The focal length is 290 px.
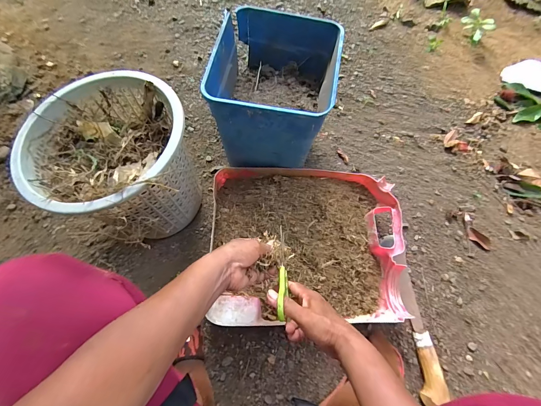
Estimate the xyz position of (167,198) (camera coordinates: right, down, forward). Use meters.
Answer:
(-0.201, -0.009, 0.565)

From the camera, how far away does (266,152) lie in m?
0.65

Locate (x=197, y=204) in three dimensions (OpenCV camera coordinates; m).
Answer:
(-0.181, 0.005, 0.719)

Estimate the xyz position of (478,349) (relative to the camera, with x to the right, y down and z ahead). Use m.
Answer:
(0.475, 0.335, 0.660)

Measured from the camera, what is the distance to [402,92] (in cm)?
99.1

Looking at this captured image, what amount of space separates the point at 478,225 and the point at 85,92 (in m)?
0.99

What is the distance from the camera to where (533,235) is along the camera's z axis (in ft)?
2.56

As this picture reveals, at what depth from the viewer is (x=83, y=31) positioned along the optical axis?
1.11 metres

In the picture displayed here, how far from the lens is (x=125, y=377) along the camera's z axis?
25.4 cm

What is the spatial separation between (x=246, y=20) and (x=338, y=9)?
2.402 ft

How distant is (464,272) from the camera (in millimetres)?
727

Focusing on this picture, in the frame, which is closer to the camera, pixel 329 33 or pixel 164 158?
pixel 164 158

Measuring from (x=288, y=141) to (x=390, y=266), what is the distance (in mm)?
358

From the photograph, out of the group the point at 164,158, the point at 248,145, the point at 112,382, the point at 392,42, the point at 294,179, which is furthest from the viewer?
the point at 392,42

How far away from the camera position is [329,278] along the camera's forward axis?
630mm

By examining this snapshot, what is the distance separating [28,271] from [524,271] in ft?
3.30

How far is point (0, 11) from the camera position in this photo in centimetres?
117.7

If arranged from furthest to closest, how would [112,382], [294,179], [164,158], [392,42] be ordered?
1. [392,42]
2. [294,179]
3. [164,158]
4. [112,382]

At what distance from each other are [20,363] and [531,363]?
93.7cm

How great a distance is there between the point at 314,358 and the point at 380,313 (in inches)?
6.98

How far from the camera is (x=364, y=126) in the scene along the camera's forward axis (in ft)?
2.93

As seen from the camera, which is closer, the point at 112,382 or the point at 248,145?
the point at 112,382

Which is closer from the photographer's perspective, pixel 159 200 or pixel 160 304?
pixel 160 304
